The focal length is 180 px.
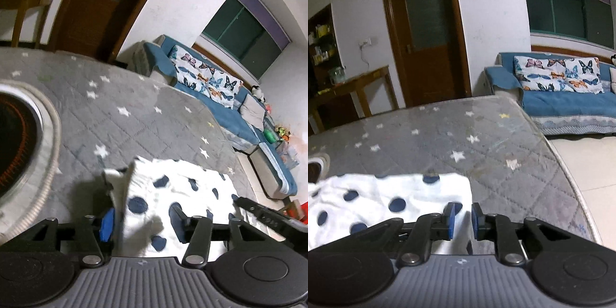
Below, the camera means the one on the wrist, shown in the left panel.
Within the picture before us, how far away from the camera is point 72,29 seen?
1553mm

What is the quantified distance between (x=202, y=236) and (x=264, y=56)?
3908 mm

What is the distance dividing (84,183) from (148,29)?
2.077 meters

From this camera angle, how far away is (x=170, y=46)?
5.719 ft

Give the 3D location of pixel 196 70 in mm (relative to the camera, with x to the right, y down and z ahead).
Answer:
(513, -989, 1882)

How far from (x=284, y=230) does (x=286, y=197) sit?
2.716 m

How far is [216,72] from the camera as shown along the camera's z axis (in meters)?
1.989

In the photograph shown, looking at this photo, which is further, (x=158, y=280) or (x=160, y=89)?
(x=160, y=89)

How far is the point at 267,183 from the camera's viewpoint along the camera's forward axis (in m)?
1.964

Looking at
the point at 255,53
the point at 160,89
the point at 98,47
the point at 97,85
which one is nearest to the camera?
the point at 97,85

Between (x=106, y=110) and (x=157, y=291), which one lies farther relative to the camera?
(x=106, y=110)

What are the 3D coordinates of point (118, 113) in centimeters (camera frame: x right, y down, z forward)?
(-6.7, -7.8, 32.4)

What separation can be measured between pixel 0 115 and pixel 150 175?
24.5 cm

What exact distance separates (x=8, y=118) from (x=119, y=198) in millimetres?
212

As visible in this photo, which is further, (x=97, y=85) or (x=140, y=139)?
(x=97, y=85)

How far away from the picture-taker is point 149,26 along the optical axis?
64.11 inches

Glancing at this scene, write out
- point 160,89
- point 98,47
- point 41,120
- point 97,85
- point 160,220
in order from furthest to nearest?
point 98,47 > point 160,89 > point 97,85 > point 41,120 > point 160,220

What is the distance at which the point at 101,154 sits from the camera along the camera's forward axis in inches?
9.53

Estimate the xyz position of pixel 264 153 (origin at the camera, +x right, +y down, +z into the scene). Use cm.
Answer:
(154.8, -3.2, 210.6)

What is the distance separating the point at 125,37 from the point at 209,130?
1.803 m

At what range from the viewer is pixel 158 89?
0.493 metres

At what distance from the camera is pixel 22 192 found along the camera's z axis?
0.151 meters

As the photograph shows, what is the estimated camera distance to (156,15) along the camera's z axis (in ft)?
5.029
